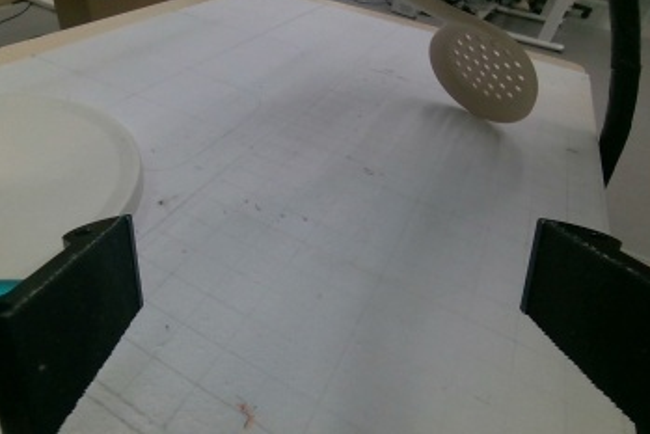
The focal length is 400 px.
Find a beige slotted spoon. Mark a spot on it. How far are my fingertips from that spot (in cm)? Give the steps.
Where the fingertips would meet: pixel (327, 232), depth ≈ 11.2 cm
Beige slotted spoon: pixel (483, 67), depth ≈ 33.7 cm
Ahead = object depth − fingertip depth = 33.7 − 11.2 = 22.5 cm
Right of the fingertips ≈ 15.3 cm
Down from the fingertips ≈ -12.5 cm
Straight-line distance = √(ahead² + right² + down²) = √(22.5² + 15.3² + (-12.5)²) = 29.9 cm
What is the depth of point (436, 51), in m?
0.35
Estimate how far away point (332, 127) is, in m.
0.33
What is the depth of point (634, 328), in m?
0.07
